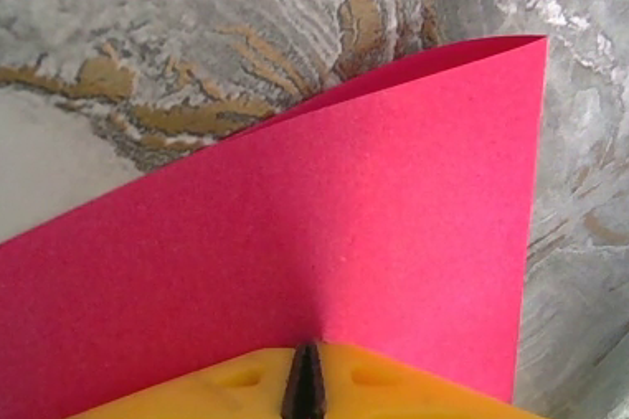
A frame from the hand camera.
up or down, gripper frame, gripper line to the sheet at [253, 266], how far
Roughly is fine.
up: 2 centimetres
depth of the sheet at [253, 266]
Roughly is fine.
8 centimetres
